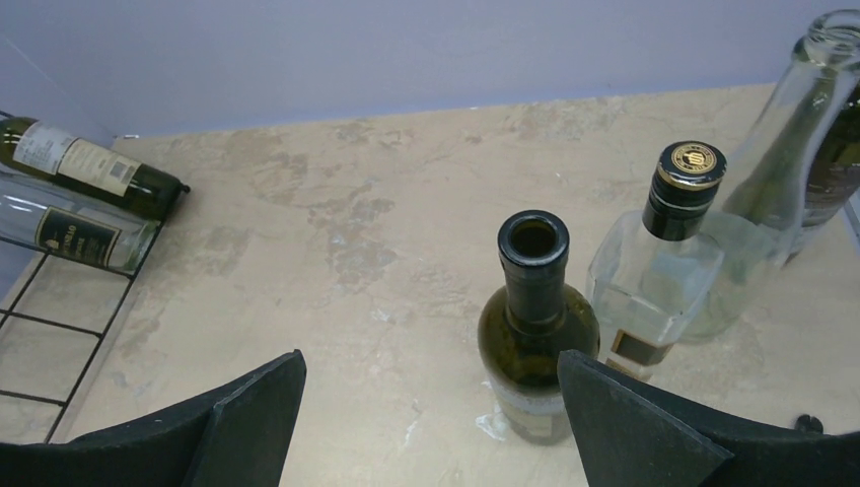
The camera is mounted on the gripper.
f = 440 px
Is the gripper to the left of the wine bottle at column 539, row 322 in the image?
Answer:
yep
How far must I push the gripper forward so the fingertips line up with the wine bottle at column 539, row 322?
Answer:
5.6 cm
